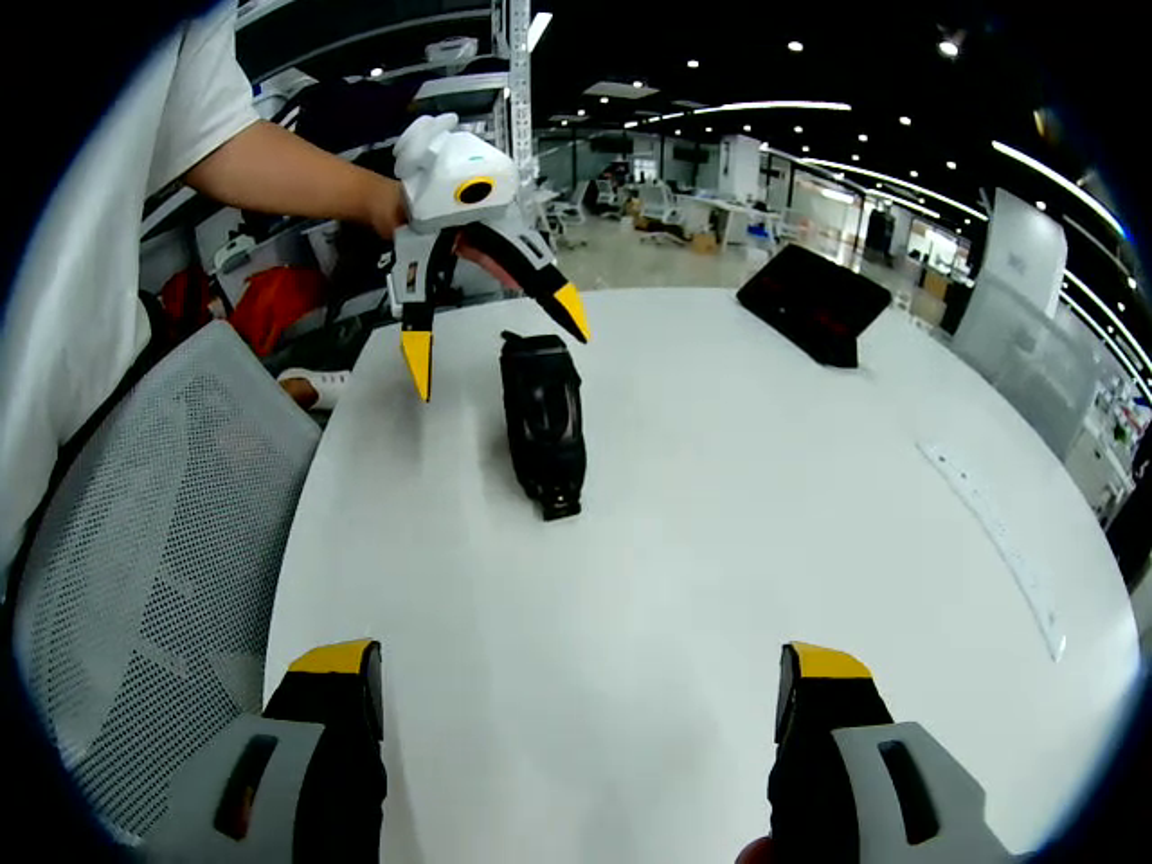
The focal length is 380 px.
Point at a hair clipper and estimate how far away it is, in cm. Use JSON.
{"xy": [544, 420], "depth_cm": 21.2}
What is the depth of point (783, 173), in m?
3.75
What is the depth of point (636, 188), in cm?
416.1
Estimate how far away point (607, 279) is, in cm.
271.0
